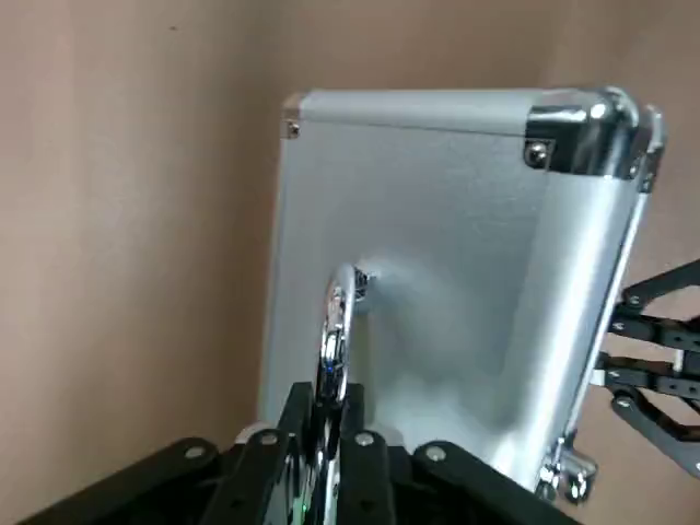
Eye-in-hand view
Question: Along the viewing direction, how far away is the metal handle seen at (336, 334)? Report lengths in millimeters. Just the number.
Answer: 136

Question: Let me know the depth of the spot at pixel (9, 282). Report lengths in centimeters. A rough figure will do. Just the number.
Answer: 37

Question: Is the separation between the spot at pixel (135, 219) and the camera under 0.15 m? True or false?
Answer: False.

